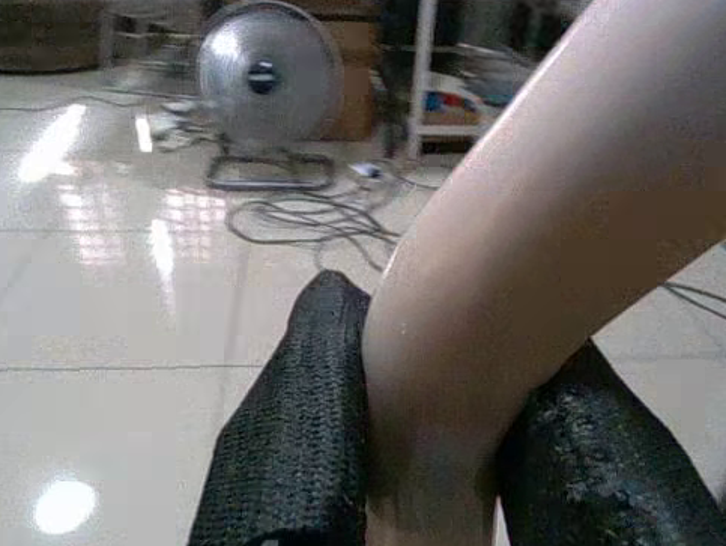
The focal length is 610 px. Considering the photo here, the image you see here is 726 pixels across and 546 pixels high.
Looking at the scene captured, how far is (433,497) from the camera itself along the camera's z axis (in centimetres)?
7.7

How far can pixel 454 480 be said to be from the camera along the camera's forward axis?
7.7 cm

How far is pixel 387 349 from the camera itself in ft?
0.233

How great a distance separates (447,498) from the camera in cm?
7.8

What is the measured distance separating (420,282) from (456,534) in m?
0.038

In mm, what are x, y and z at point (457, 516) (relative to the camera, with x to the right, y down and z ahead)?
(12, 32, 81)

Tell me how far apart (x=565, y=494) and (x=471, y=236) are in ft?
0.086

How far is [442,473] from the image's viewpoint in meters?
0.075

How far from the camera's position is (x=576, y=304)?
0.203 ft

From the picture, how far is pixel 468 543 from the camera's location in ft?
0.283

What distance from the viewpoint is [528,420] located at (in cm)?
6.8

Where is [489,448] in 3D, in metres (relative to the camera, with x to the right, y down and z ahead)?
(0.015, 0.021, 0.074)

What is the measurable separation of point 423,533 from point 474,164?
48 millimetres

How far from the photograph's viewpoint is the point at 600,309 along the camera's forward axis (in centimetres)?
6.4

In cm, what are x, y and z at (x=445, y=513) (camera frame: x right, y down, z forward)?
(1.1, 3.1, 8.0)
